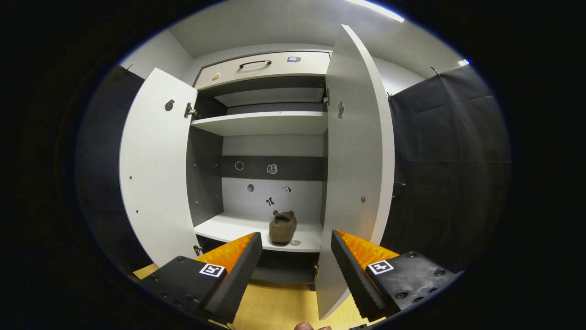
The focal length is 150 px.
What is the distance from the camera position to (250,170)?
2.295 feet

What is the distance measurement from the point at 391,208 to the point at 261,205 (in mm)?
980

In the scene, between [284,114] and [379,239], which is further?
[284,114]

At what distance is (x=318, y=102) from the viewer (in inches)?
24.79

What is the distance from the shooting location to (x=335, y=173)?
0.302 m

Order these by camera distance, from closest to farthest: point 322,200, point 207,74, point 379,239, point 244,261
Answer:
point 244,261
point 379,239
point 207,74
point 322,200

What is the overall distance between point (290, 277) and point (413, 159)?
1.068 m

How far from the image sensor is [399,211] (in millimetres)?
847

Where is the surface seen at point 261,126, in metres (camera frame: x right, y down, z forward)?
(-0.123, -0.181, 0.530)

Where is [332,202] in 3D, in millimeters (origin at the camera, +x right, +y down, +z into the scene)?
(87, 87, 313)

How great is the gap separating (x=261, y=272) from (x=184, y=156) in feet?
1.888

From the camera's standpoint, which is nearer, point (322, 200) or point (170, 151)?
point (170, 151)

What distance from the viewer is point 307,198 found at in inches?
26.81

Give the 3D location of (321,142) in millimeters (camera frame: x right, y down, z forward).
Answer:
(132, -141, 674)

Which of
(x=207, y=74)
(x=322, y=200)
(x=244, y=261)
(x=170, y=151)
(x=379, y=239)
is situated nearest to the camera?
(x=244, y=261)

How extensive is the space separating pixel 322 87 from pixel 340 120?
30.7 centimetres

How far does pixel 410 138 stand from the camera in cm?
79.5

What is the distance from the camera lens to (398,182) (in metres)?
0.897

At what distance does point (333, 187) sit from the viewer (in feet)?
1.044

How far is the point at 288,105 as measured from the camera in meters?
0.653

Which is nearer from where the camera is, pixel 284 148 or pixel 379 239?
pixel 379 239

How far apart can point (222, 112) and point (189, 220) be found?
577mm

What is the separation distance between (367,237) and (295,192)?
562mm
